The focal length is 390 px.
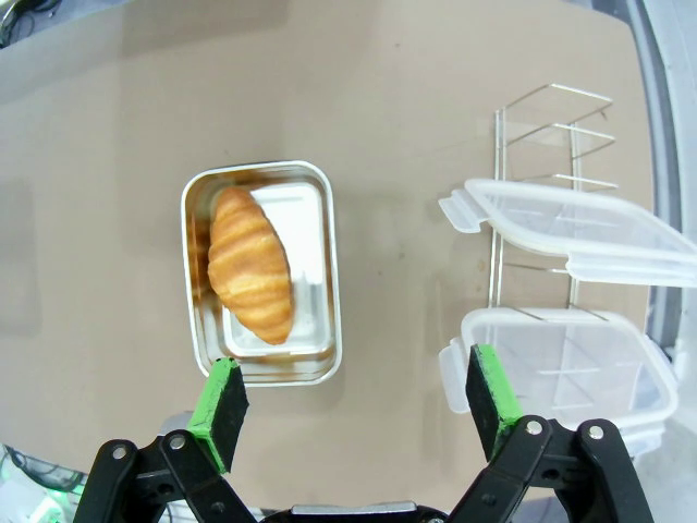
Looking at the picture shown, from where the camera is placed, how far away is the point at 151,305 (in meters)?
0.375

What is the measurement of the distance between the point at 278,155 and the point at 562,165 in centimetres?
28.7

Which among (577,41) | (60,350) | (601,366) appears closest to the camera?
(601,366)

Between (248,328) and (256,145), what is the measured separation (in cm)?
17.2

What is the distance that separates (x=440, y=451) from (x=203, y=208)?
344 millimetres

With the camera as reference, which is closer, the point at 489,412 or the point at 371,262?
the point at 489,412

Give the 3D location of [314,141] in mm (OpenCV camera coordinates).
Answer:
(-32, -122, 359)

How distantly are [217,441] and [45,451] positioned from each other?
1.763ft

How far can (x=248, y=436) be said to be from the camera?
39.0cm

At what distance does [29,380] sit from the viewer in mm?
386

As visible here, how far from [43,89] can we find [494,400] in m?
0.553

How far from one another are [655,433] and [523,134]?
301mm

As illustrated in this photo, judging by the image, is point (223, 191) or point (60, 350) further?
point (60, 350)

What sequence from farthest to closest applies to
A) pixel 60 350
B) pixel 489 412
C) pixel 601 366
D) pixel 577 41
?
pixel 60 350
pixel 577 41
pixel 601 366
pixel 489 412

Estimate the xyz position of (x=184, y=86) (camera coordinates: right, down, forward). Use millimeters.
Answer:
(-168, -189, 352)

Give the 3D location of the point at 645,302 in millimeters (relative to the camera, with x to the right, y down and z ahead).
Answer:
(346, 36, 370)

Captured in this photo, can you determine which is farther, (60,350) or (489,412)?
(60,350)

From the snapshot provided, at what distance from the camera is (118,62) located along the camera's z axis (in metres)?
0.347

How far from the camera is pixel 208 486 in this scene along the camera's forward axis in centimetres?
7.4

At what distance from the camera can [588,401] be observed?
0.257 metres

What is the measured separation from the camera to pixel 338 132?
14.09 inches

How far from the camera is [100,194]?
36.3cm

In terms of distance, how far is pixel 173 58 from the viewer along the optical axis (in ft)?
1.142
